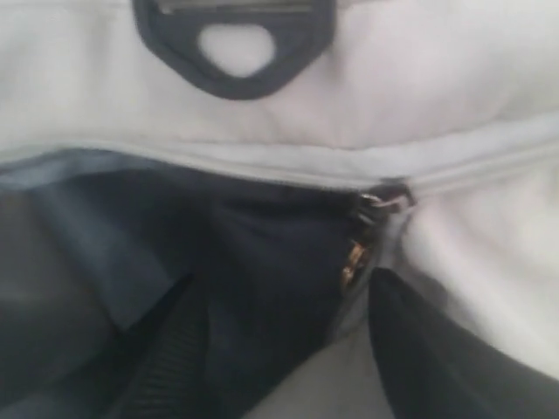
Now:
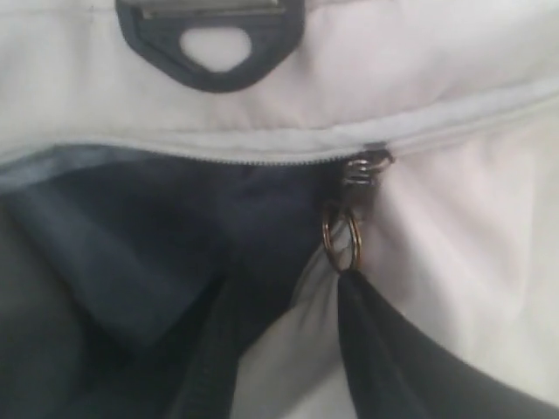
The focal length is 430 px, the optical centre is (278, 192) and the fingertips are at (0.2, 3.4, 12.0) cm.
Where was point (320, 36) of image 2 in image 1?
[355, 38]
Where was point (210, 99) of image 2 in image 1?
[228, 106]
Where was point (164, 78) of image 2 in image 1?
[180, 81]
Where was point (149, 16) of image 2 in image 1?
[169, 11]
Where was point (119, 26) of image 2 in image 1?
[134, 22]
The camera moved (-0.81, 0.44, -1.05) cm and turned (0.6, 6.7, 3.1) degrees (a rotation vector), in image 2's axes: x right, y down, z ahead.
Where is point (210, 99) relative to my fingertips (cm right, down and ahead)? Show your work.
In image 1: (228, 106)
Lens distortion: small
With the camera's turn undone = (228, 106) rotated by (-0.6, -6.7, -3.1) degrees = (172, 113)
Parallax in x = 172 − 210 = -38 px
Pixels from centre = 172 − 278 = -106 px
Depth = (focal length × move right − pixels from centre × move ahead) / parallax = (430 × (-0.81) − (-106) × (-1.05)) / (-38) = (-348.3 − 111.3) / (-38) = -459.6 / (-38) = 12.1 cm
Right of the camera = (x − centre x) × depth / focal length = (210 − 278) × 12.1 / 430 = -1.9 cm
Down from the camera = (y − centre y) × depth / focal length = (99 − 192) × 12.1 / 430 = -2.6 cm
From the fingertips = (right, down, depth) − fingertips = (-1.9, -2.6, 12.1) − (0.2, 3.4, 12.0) = (-2.1, -6.0, 0.1) cm
Between the fingers? no
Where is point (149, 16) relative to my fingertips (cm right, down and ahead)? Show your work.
In image 1: (169, 11)
Lens distortion: small
With the camera's turn undone = (169, 11) rotated by (-0.6, -6.7, -3.1) degrees = (104, 17)
Parallax in x = 104 − 149 = -45 px
Pixels from centre = 104 − 278 = -174 px
Depth = (focal length × move right − pixels from centre × move ahead) / parallax = (430 × (-0.81) − (-174) × (-1.05)) / (-45) = (-348.3 − 182.7) / (-45) = -531 / (-45) = 11.8 cm
Right of the camera = (x − centre x) × depth / focal length = (149 − 278) × 11.8 / 430 = -3.5 cm
Down from the camera = (y − centre y) × depth / focal length = (16 − 192) × 11.8 / 430 = -4.8 cm
From the fingertips = (right, down, depth) − fingertips = (-3.5, -4.8, 11.8) − (0.2, 3.4, 12.0) = (-3.7, -8.2, -0.2) cm
Between the fingers? no
